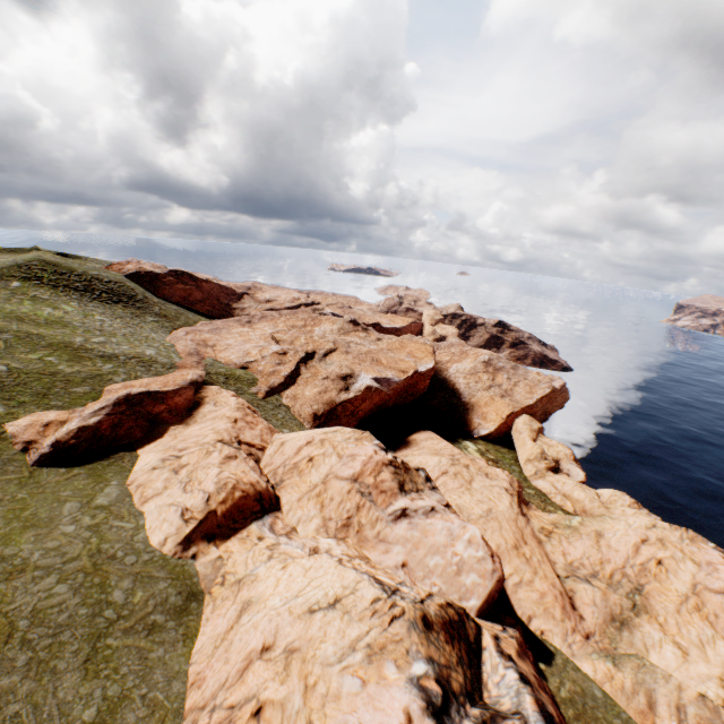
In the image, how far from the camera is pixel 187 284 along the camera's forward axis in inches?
2771

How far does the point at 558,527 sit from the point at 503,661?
20.5m

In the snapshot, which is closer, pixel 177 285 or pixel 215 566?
pixel 215 566

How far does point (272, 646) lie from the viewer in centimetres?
1198

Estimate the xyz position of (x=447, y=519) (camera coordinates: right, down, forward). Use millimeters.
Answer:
(5261, 9720, 22297)

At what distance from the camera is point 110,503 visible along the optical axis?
20062 mm

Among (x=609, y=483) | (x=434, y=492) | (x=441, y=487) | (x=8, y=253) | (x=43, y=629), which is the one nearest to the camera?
(x=43, y=629)

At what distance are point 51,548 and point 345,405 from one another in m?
27.7

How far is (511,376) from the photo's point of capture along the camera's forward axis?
6569 cm

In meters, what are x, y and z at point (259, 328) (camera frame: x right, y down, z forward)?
(-17.80, -5.80, 62.94)

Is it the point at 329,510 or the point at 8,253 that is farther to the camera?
the point at 8,253

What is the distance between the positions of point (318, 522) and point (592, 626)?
18.6 metres

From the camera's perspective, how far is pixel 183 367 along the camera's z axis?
39.7 meters

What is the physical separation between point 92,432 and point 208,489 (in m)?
10.2

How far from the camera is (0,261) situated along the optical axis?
53156 millimetres

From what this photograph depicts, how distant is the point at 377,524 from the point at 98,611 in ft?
45.4

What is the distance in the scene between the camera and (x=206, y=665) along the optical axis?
13227mm

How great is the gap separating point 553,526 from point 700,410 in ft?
242

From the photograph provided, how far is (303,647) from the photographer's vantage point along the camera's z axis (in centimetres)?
1159

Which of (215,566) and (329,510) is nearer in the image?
(215,566)

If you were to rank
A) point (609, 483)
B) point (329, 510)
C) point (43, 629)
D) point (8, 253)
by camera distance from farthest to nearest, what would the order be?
point (8, 253) → point (609, 483) → point (329, 510) → point (43, 629)

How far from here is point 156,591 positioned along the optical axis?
1583 cm

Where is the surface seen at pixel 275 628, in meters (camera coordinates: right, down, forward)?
(-2.95, 9.08, 12.34)
